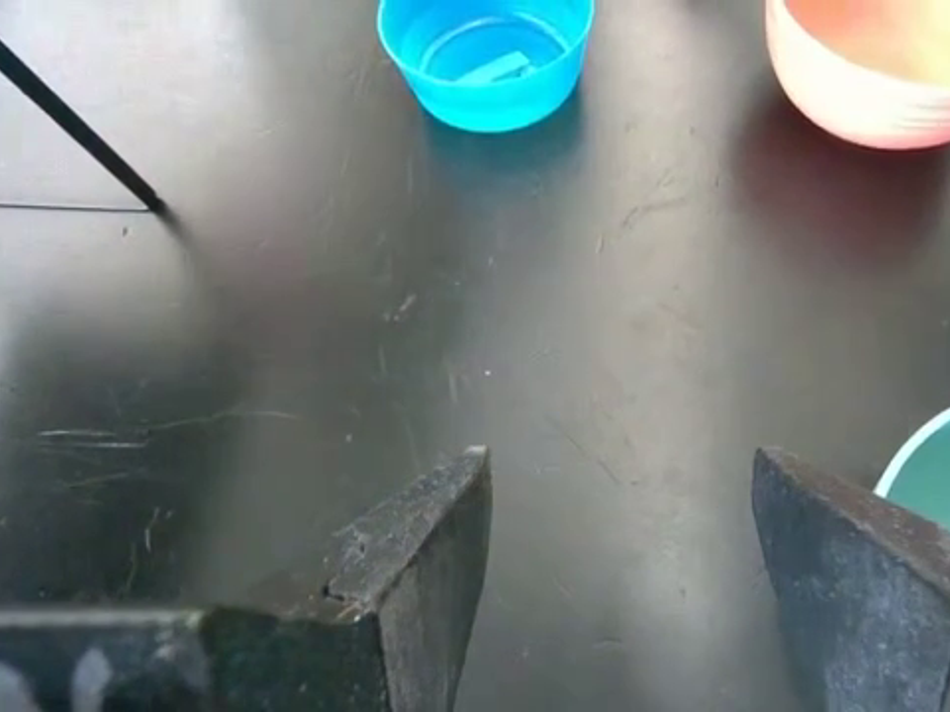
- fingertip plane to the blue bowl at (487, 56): 33 cm
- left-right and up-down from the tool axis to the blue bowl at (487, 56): Left 6 cm and up 10 cm
